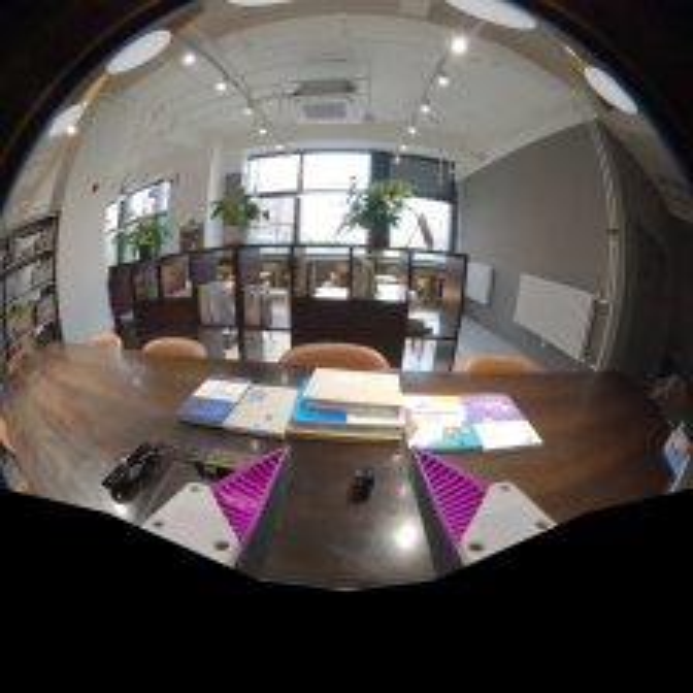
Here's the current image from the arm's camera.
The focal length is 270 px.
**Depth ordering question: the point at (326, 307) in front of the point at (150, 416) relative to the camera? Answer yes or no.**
No

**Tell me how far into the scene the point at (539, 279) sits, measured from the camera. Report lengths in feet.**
Approx. 9.1 ft

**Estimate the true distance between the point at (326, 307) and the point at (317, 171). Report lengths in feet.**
Approx. 17.6 ft

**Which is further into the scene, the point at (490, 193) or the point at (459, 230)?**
The point at (459, 230)

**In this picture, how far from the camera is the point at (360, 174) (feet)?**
Approx. 17.8 ft

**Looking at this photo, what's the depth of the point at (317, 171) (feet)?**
Approx. 17.8 ft

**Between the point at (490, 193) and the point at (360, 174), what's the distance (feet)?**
Approx. 10.0 ft

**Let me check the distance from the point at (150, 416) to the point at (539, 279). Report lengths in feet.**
Approx. 12.8 ft

